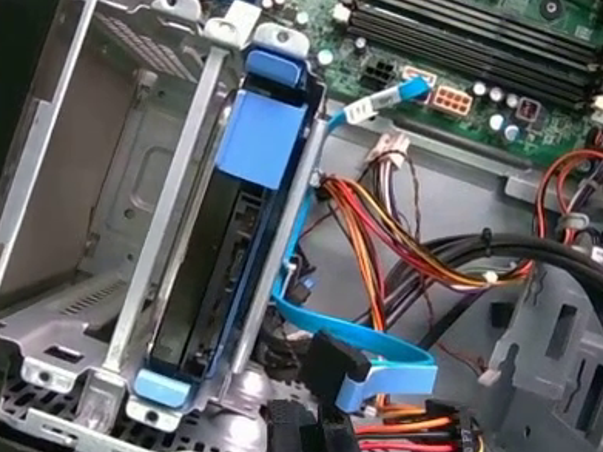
From the camera's viewpoint, the closer of point column 474, row 3 and point column 57, row 142 is point column 57, row 142.
The estimated depth of point column 298, row 0 from the camera is thirty-two centimetres.
The estimated depth of point column 562, row 108 from the camera is thirty-three centimetres.
